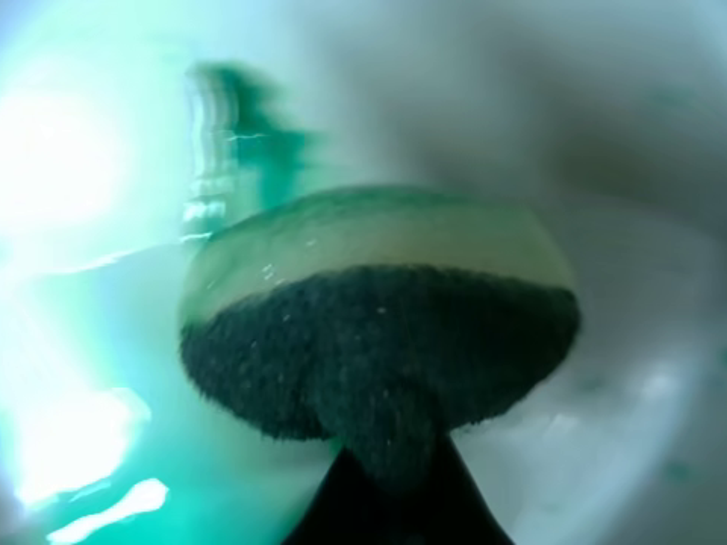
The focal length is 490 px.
(1) Locate the scale with one point. (Use n/a if it's out of view.)
Solution: n/a
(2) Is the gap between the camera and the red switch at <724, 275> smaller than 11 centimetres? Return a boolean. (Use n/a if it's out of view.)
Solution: n/a
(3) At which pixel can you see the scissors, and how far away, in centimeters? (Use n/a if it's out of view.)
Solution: n/a
